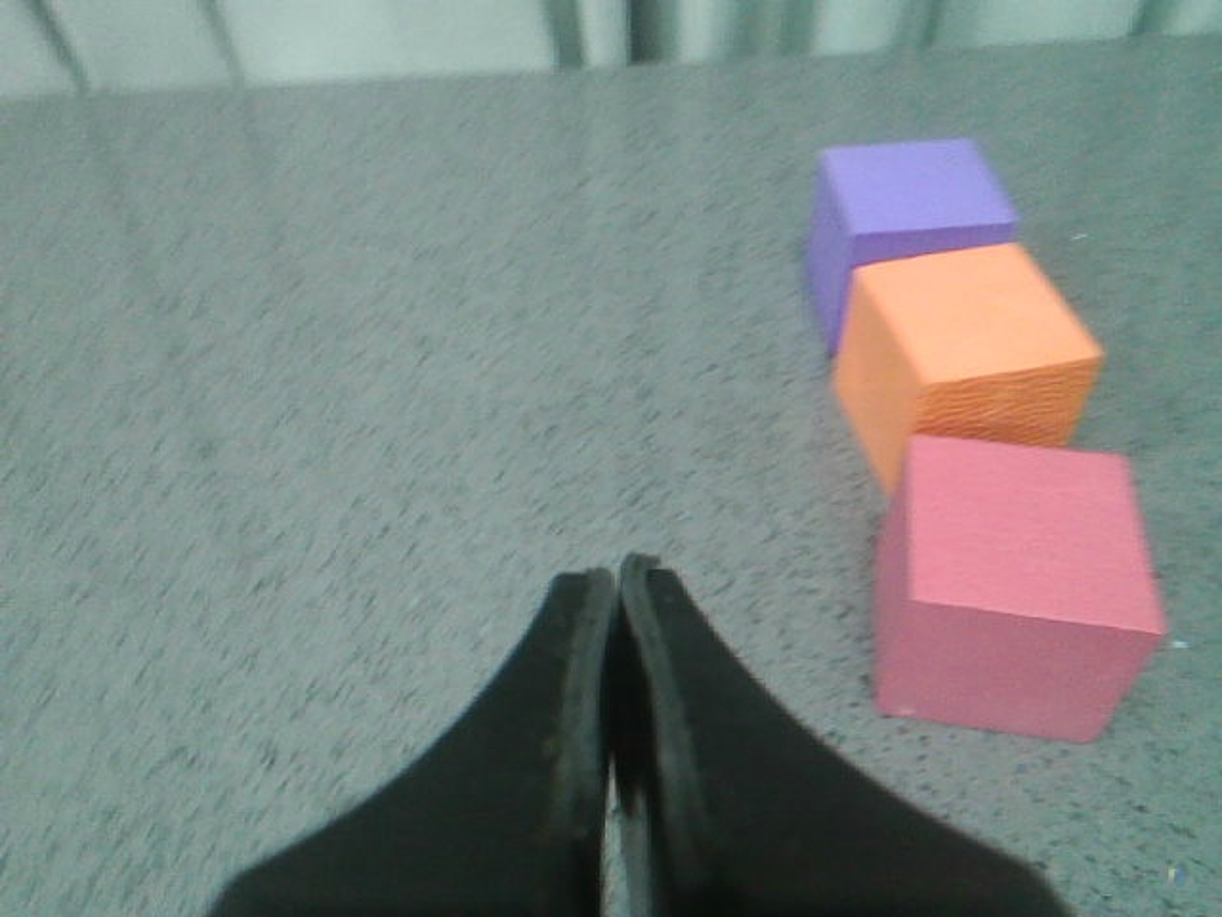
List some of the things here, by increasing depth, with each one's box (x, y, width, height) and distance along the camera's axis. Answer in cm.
- pink cube: [874, 436, 293, 305]; 23.7 cm
- orange cube: [834, 243, 270, 250]; 30.4 cm
- purple cube: [806, 139, 212, 214]; 36.4 cm

